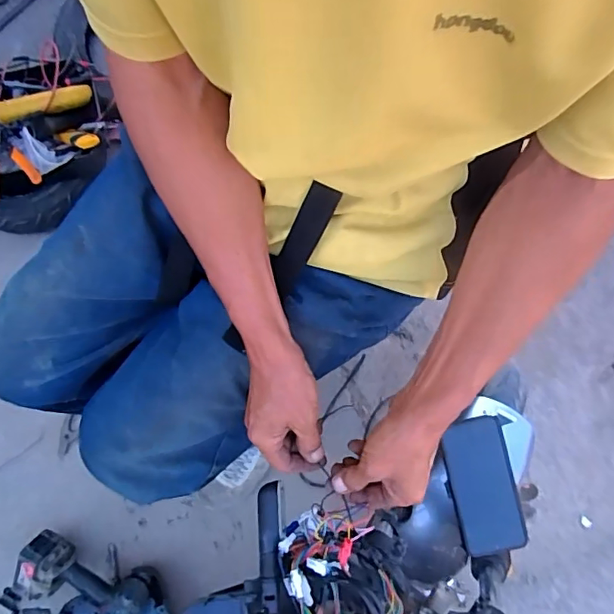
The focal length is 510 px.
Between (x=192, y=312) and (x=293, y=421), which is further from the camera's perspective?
(x=192, y=312)

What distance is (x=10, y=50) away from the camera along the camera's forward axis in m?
1.100

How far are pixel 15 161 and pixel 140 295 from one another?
589mm

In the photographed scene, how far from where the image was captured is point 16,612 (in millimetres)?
921

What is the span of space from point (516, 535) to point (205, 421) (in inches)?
16.19

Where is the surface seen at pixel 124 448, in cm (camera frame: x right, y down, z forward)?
(-19.0, 14.8, 52.2)

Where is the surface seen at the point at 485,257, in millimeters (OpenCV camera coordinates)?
(145, -39, 420)

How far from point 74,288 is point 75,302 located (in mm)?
14

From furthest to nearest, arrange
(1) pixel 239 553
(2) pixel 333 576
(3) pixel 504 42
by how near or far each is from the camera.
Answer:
(1) pixel 239 553, (2) pixel 333 576, (3) pixel 504 42

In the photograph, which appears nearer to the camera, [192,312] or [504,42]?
[504,42]

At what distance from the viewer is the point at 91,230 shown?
1.794 ft

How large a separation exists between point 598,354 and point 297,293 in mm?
844

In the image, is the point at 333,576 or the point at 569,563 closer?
the point at 333,576

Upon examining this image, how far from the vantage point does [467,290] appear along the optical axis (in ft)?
1.420

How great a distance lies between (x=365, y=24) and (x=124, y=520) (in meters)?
0.985

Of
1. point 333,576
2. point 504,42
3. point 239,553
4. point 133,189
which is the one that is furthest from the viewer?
point 239,553

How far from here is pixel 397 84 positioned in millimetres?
282

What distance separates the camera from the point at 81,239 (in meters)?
0.547

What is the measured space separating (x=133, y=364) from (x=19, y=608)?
0.717 metres

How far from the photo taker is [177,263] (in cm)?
54.1

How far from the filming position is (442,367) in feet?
1.455

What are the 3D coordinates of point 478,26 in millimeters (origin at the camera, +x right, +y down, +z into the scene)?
(86, -140, 264)

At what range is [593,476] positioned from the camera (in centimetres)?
102.4
